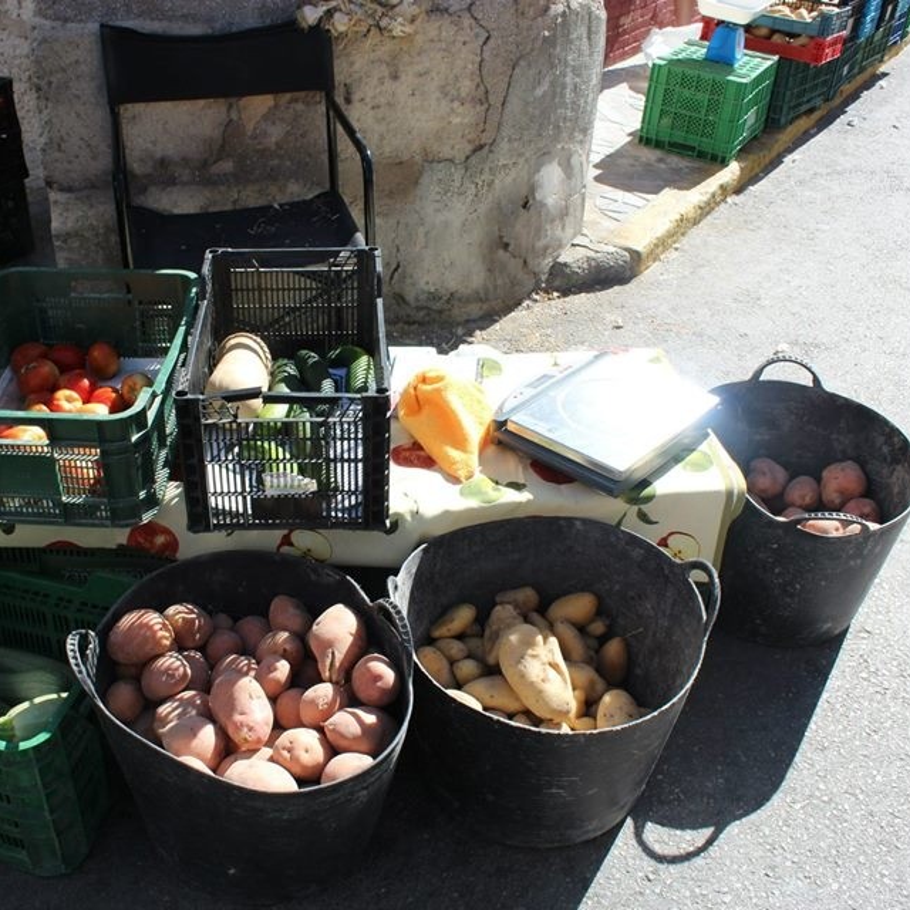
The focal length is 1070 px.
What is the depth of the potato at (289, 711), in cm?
249.0
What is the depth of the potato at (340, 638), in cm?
254.3
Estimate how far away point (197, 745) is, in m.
2.355
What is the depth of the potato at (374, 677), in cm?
247.9
